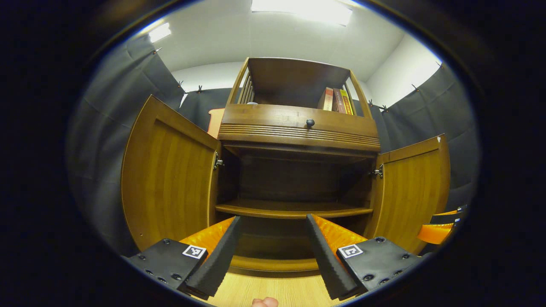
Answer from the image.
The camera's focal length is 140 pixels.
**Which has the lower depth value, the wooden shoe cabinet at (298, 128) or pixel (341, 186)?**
wooden shoe cabinet at (298, 128)

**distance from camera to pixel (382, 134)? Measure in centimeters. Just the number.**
93.8

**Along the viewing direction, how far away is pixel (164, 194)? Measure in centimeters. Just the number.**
18.2

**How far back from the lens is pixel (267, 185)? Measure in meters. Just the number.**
0.705

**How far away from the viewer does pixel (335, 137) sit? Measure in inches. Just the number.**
14.9

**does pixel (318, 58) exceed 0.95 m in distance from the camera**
yes

